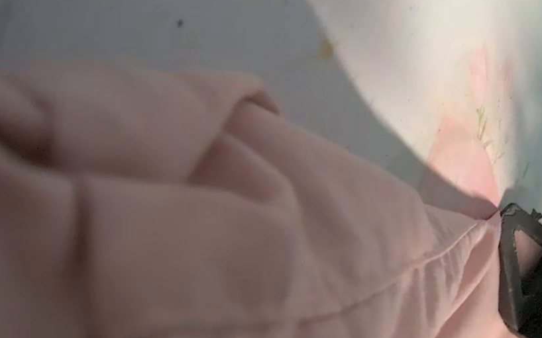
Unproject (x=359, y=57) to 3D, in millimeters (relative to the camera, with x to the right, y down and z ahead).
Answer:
(26, -29, 127)

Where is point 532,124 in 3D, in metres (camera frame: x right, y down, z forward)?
(0.179, -0.030, 0.274)

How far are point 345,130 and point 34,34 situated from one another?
7.4 cm

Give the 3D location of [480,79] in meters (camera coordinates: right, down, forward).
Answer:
(0.097, -0.039, 0.191)

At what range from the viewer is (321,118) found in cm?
12.0

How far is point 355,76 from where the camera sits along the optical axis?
0.417 feet

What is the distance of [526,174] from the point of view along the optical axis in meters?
0.29

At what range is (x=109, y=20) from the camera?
82mm

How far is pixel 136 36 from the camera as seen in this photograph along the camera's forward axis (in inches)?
3.35

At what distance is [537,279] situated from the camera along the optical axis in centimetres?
22.6

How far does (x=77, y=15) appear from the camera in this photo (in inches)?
3.12

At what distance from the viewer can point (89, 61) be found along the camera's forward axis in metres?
0.08

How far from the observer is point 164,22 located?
0.09 m
